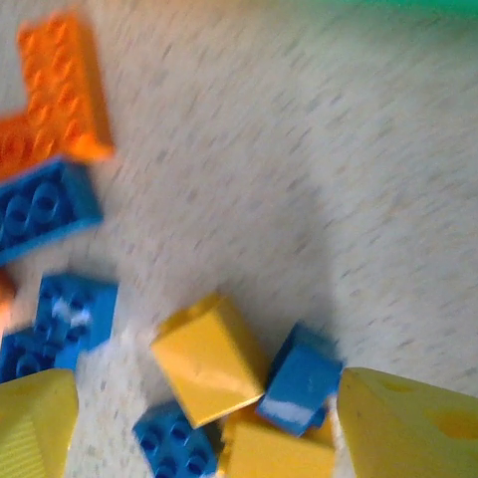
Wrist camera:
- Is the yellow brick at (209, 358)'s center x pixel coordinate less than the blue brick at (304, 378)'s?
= yes
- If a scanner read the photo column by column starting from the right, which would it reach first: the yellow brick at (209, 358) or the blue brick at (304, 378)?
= the blue brick
